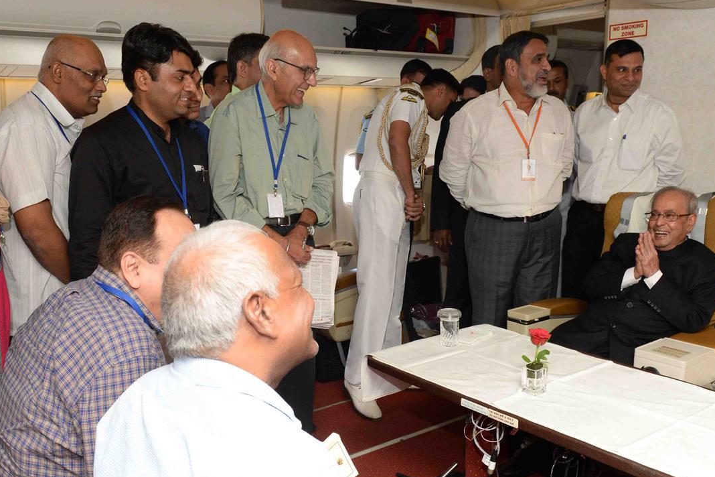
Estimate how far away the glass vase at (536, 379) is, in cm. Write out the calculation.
Edges: (534, 363), (534, 395)
Actual size: about 11.9 cm
Size in pixels = 395 - 363 = 32 px
Focal length: about 690 px
Distance = focal length * actual size / size in pixels = 690 * 11.9 / 32 = 256.6 cm
